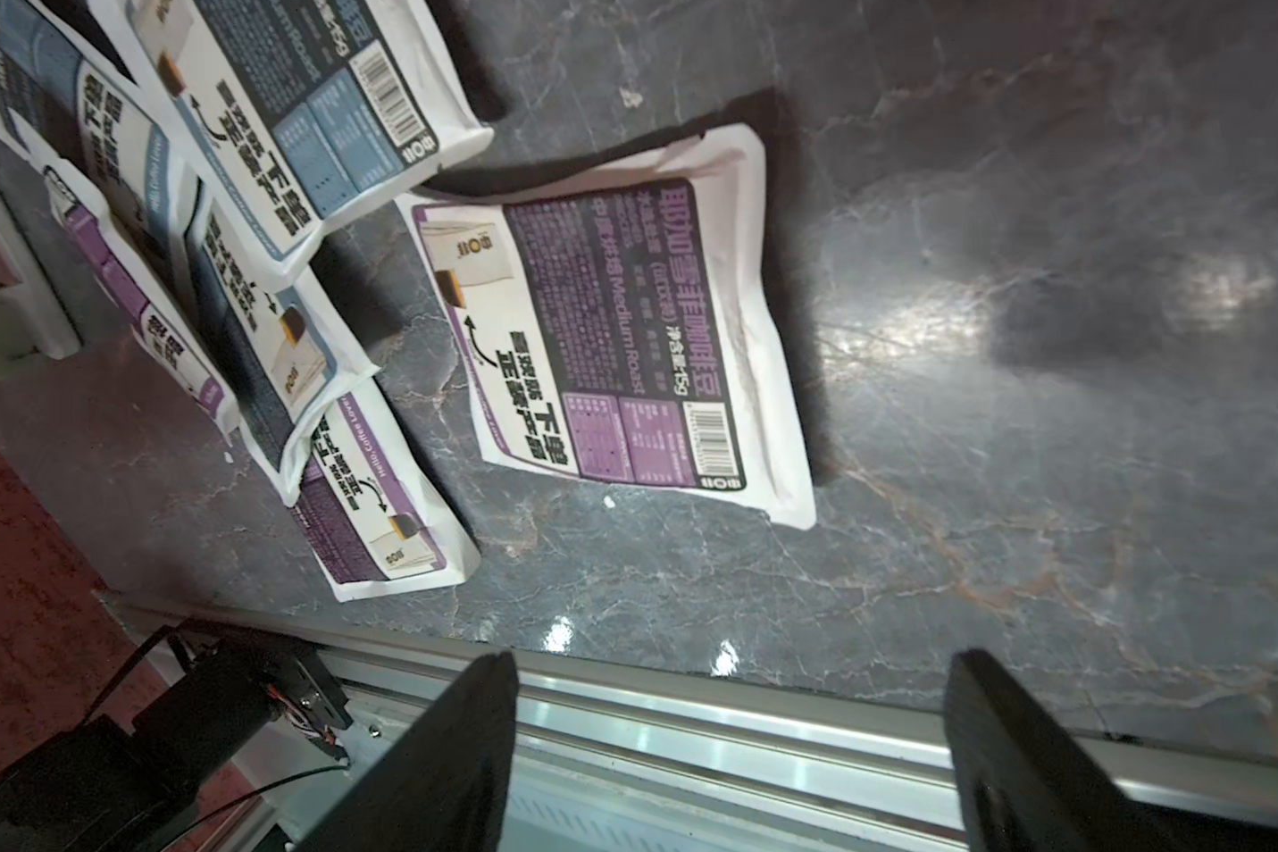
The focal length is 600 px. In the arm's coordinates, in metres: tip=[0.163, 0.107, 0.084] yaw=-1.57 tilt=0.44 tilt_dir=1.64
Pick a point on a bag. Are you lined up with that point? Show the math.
Bag: at (599, 286)
Where the gripper would land: (851, 424)
Gap right in the picture ≈ -0.065 m
Gap up in the picture ≈ 0.029 m
Picture right, in the arm's axes = (cos(yaw), sin(yaw)) = (cos(-1.57), sin(-1.57)) = (0.001, -1.000)
Picture up, in the arm's axes = (-sin(yaw), cos(yaw)) = (1.000, 0.001)
Move = gap right * picture right + gap up * picture up = -0.065 * (0.001, -1.000) + 0.029 * (1.000, 0.001) = (0.029, 0.065) m
New position = tip + move = (0.163, 0.107) + (0.029, 0.065) = (0.192, 0.172) m
Length of the move = sqrt(0.029^2 + 0.065^2) = 0.071 m
Lined up (within 0.02 m)? 0.071 >= 0.02, so no
